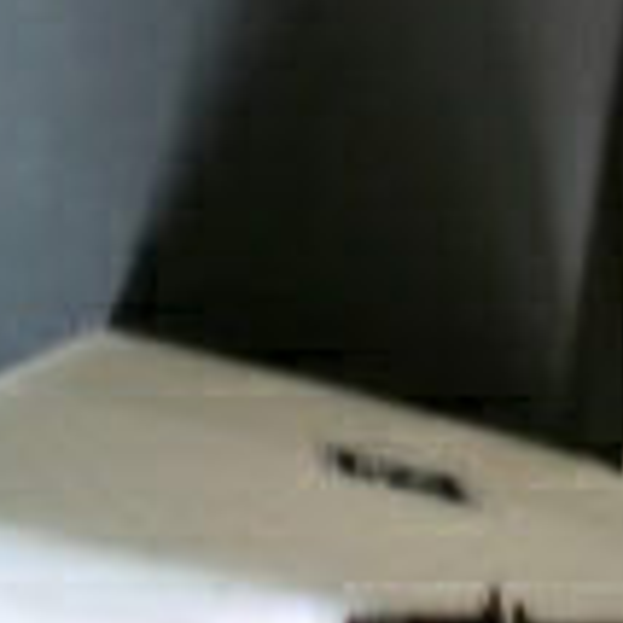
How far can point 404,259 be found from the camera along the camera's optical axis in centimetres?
21.1

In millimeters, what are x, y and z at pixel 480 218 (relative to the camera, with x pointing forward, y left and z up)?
(208, -38, 12)

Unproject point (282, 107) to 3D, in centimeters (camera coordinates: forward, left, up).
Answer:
(20.2, 0.6, 2.5)

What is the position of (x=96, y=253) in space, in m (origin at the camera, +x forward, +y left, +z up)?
(0.214, 0.047, 0.008)

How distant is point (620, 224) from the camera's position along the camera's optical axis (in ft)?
0.68

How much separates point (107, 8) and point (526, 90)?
0.294ft

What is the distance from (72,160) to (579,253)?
0.373 feet

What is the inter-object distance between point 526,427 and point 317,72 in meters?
0.07

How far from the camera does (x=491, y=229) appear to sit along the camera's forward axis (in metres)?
0.21

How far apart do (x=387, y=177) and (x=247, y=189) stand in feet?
0.10

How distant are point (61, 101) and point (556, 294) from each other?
11.3cm

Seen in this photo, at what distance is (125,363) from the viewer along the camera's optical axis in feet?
0.68

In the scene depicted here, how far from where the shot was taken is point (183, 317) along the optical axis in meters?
0.22

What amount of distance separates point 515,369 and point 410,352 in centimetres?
2.6

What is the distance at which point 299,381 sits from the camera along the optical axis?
0.22 meters

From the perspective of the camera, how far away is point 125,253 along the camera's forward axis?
0.701 ft

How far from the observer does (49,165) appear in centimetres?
20.8

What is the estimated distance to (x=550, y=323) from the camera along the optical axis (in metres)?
0.21
